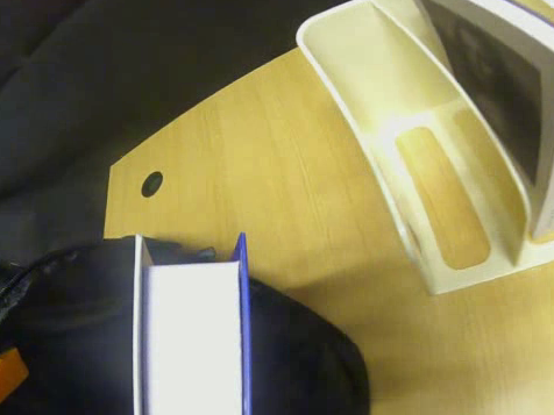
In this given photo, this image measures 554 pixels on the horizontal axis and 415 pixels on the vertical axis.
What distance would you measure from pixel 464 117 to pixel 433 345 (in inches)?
11.07

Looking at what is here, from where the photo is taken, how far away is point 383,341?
340mm

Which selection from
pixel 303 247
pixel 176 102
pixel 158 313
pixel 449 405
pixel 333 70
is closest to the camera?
pixel 158 313

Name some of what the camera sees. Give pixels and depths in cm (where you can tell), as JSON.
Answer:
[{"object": "portrait book", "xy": [521, 92]}, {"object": "schoolbag", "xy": [295, 371], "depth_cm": 29.9}, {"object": "bookshelf", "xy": [457, 208], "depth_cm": 36.4}, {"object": "table", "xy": [551, 371]}]

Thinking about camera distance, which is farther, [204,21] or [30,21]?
[204,21]

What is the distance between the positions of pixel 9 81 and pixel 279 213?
0.48 m

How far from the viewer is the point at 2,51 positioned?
404 mm

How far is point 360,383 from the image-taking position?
1.011 ft

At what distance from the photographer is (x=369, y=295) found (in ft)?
1.21

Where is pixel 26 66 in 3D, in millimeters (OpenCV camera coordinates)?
(-354, -277, 450)

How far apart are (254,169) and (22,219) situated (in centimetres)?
64.3

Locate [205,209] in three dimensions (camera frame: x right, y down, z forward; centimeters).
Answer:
(-10.6, 0.3, 55.4)

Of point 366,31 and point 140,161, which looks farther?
point 140,161

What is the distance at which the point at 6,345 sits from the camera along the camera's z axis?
156 millimetres

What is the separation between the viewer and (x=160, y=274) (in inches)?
4.97

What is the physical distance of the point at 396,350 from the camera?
32.9 centimetres

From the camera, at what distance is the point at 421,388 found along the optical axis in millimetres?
298

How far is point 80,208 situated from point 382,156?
738mm
